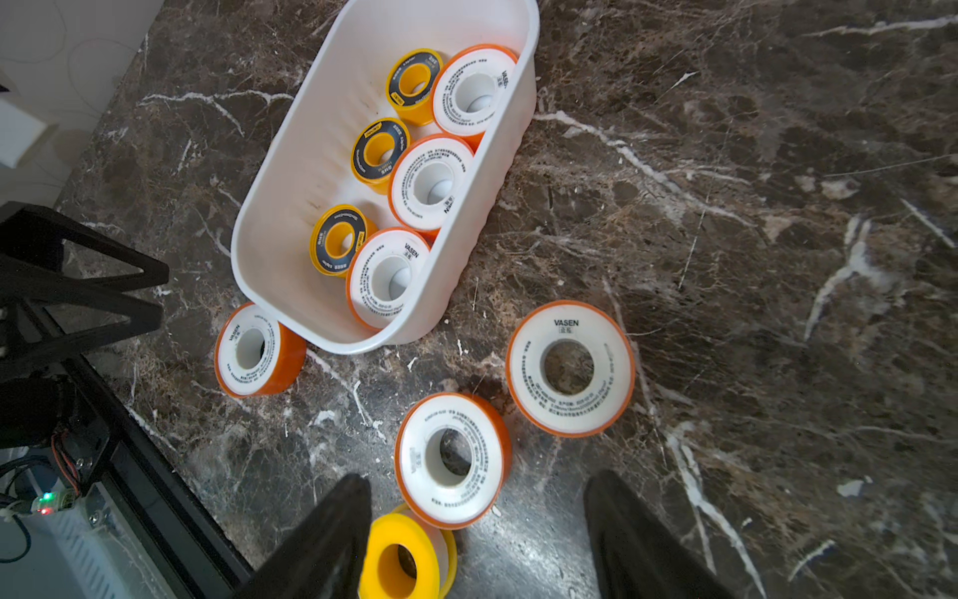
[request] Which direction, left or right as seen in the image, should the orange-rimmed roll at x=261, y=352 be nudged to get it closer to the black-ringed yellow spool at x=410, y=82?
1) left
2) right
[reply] 2
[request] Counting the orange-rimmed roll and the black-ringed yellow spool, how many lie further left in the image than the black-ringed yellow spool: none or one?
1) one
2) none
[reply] 1
